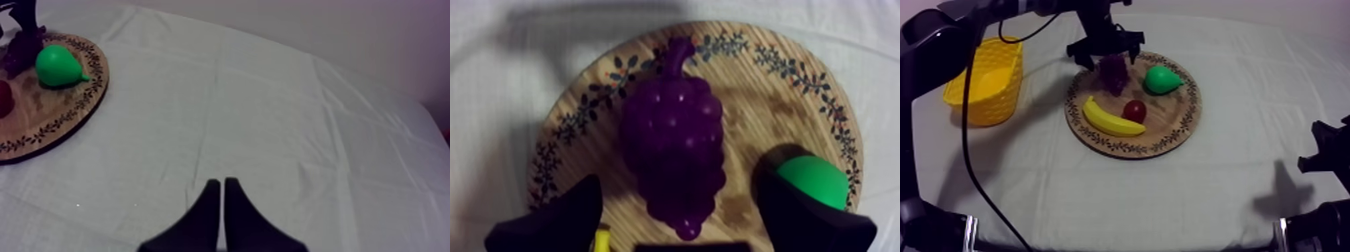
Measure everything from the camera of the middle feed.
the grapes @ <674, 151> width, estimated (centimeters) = 6.2
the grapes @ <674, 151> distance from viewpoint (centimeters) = 14.5
